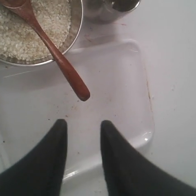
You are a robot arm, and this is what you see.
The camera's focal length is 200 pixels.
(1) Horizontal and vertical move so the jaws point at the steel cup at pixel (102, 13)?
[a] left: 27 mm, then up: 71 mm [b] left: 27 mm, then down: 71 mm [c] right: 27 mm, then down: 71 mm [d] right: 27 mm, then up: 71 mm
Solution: [d]
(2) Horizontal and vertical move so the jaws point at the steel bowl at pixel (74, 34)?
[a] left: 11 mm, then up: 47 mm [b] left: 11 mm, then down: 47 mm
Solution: [a]
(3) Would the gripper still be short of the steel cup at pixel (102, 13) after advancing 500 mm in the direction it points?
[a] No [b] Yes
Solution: [a]
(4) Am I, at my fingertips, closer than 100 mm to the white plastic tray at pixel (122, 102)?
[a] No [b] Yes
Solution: [a]
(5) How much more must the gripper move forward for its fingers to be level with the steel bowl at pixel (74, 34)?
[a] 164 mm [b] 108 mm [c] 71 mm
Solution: [a]
